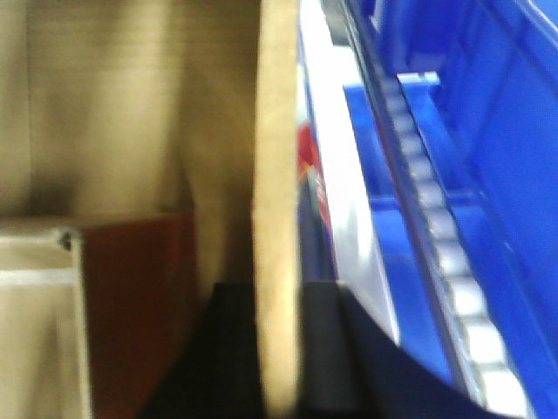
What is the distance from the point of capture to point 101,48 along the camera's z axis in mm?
263

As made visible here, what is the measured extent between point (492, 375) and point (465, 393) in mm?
24

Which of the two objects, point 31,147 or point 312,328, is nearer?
point 312,328

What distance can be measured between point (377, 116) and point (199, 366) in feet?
1.44

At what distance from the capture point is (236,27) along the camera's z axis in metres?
0.27

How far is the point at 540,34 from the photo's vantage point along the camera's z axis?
0.30 metres

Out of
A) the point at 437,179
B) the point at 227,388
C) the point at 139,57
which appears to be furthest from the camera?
the point at 437,179

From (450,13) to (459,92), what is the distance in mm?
82

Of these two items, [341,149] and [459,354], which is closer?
[459,354]

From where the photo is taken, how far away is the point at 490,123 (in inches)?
15.87

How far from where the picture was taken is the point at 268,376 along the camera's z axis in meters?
0.07

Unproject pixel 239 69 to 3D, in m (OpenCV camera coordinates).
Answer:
(-0.024, -0.077, 0.265)

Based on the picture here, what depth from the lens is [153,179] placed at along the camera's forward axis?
10.29 inches

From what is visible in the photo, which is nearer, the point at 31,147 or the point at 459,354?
the point at 31,147

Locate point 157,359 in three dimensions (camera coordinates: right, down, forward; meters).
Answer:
(-0.056, 0.076, 0.200)

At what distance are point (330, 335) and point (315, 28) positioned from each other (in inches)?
21.07

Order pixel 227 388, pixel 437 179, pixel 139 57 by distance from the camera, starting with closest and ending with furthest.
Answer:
1. pixel 227 388
2. pixel 139 57
3. pixel 437 179

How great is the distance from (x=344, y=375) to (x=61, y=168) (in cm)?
24.2

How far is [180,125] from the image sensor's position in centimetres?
26.3

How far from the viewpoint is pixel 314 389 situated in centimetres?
7.2

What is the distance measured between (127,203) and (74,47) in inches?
3.97

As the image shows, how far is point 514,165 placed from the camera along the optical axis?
365mm

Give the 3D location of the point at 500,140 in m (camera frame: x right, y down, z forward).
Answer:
(0.197, -0.048, 0.386)
